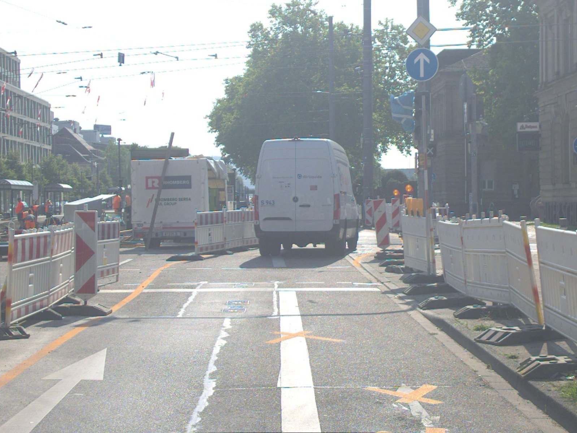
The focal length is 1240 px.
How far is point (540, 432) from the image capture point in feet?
25.6

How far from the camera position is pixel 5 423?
7.91 metres

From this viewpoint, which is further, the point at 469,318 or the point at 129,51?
the point at 129,51

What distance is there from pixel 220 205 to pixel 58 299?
18.6 m

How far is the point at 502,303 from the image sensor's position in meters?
15.7

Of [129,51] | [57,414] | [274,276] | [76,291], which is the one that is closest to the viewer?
[57,414]

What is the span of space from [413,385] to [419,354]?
1.74 m

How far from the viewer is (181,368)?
10374 mm

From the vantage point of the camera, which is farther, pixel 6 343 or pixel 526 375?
pixel 6 343

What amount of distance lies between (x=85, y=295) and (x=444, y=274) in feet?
20.0

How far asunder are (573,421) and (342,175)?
63.2ft

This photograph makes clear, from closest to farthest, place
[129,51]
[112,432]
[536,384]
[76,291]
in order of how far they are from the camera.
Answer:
[112,432] → [536,384] → [76,291] → [129,51]

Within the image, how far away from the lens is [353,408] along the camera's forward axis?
858 cm

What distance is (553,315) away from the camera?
1153cm

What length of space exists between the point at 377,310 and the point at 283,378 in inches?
224

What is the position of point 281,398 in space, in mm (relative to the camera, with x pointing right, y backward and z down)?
(-49, -8950, 1312)

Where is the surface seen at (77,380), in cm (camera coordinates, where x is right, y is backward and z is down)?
(-166, -974, 128)

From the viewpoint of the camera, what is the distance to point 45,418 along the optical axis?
8070 mm

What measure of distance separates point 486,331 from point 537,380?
3105 millimetres

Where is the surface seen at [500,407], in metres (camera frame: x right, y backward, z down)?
(1.49, -8.69, 1.33)

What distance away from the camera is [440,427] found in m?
8.12

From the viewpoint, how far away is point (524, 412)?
8420 mm
